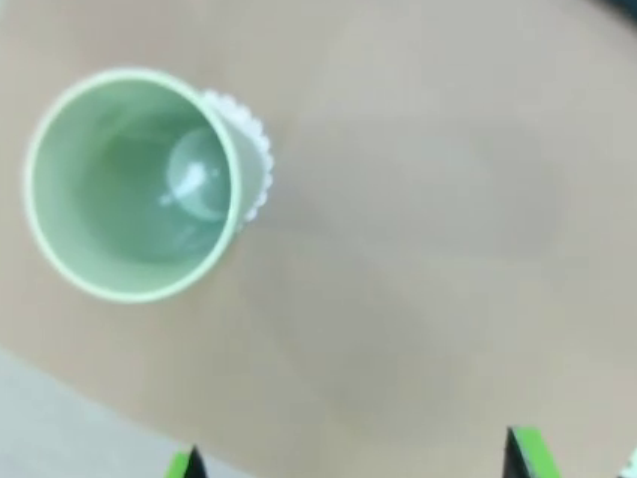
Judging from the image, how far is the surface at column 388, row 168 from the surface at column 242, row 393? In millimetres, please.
roughly 185 millimetres
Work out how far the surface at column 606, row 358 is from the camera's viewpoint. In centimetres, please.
roughly 36.5 centimetres
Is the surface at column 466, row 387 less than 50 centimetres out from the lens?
yes
